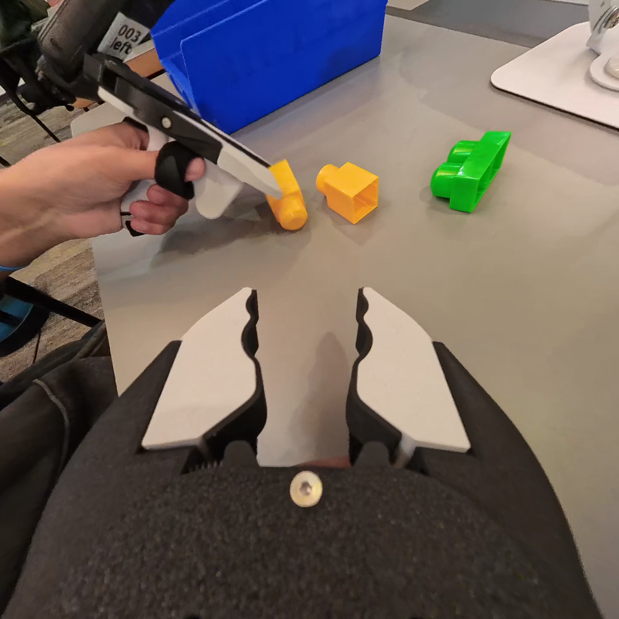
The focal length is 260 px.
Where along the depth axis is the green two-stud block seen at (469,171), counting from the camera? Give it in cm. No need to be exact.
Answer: 20 cm
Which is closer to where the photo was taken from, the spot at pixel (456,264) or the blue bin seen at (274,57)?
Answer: the spot at pixel (456,264)
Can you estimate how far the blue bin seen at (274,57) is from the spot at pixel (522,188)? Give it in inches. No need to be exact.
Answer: 13 in
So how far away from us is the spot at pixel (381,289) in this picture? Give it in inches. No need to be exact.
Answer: 8 in
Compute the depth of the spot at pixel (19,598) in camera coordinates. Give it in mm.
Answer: 40 mm
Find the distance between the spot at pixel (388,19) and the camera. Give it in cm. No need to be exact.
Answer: 44 cm
